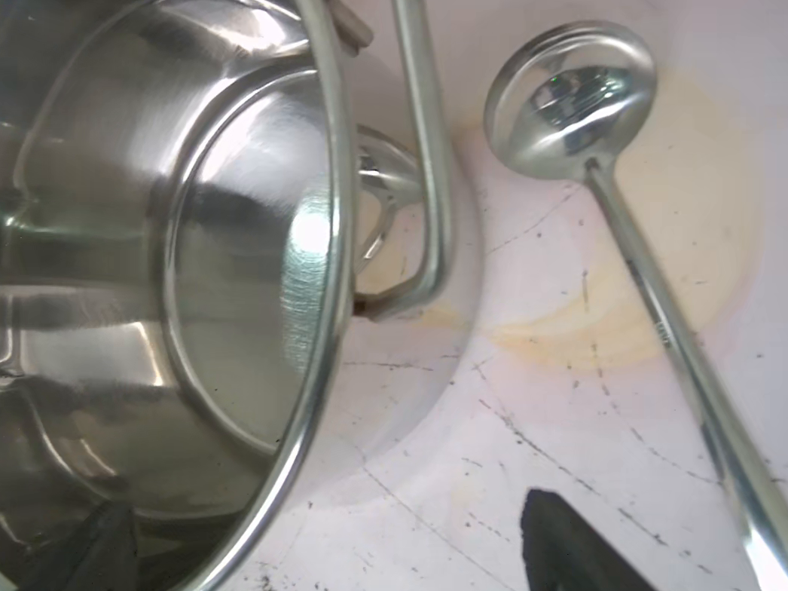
sideways move to the spoon @ (569, 101):
right: 0.105m
side offset from the fingertips to the steel pot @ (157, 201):
left: 0.129m
the spoon @ (569, 101) vert. offset from the tool axis, wrist cam:
up: 0.038m
